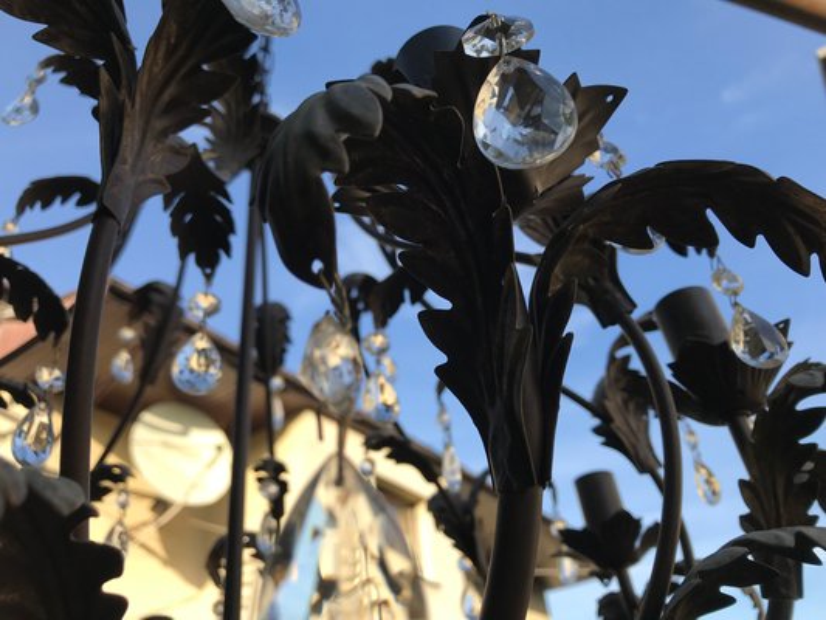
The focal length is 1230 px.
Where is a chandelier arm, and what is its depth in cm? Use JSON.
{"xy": [86, 354], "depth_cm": 45.6}
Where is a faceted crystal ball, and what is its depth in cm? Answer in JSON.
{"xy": [523, 115], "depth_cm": 43.5}
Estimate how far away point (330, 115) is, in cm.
37.1
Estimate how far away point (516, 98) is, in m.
0.442
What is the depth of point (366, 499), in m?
0.402
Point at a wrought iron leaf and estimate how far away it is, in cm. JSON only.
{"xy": [307, 168], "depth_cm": 35.5}
